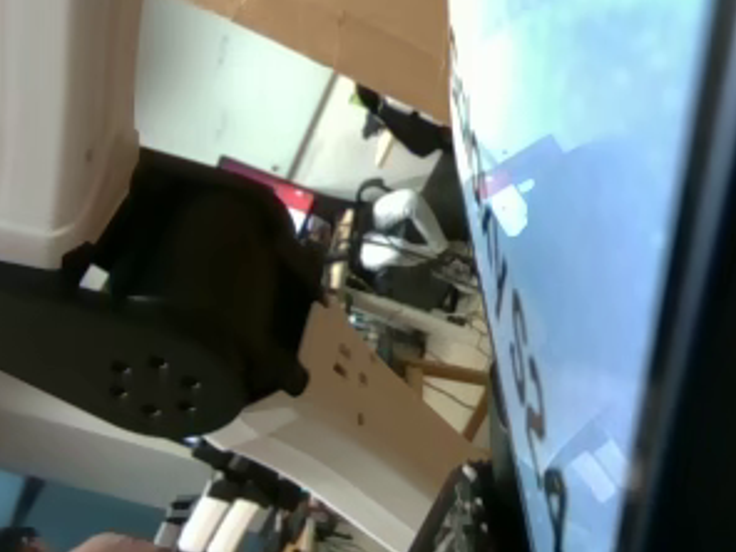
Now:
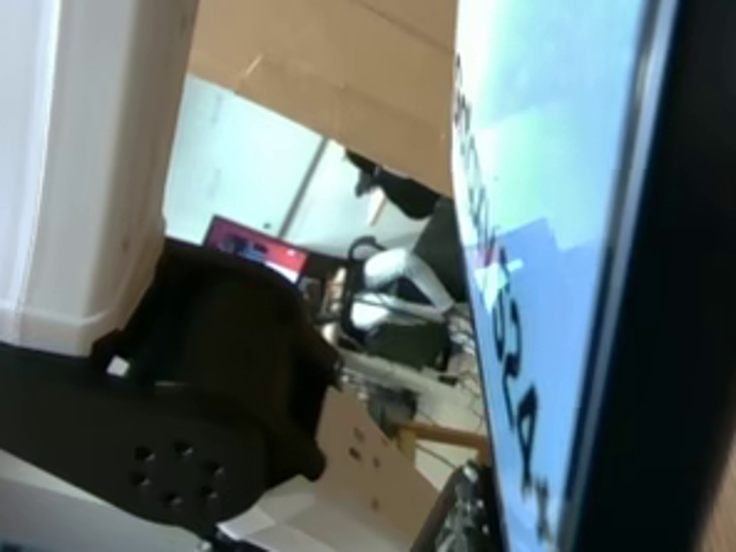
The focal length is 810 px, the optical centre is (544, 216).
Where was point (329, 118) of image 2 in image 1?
[328, 46]
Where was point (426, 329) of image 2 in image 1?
[428, 268]
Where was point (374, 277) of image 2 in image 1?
[382, 218]
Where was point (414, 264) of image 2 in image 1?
[417, 205]
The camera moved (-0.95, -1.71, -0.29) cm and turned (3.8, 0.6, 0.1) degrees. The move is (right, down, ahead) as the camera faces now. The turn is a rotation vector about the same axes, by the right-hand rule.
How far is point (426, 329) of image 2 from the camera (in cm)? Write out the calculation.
Match in image 1: (428, 268)
Lens distortion: small
Corrected for the turn = (428, 268) rotated by (-3.8, -0.6, -0.1) degrees = (419, 323)
Parallax in x = 419 - 426 = -7 px, too small to triangulate
Estimated depth ≈ 363.8 cm
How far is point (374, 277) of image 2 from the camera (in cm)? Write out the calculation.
Match in image 1: (382, 218)
Lens distortion: small
Corrected for the turn = (382, 218) rotated by (-3.8, -0.6, -0.1) degrees = (373, 272)
Parallax in y = 272 - 277 = -5 px, too small to triangulate
Estimated depth ≈ 366.2 cm
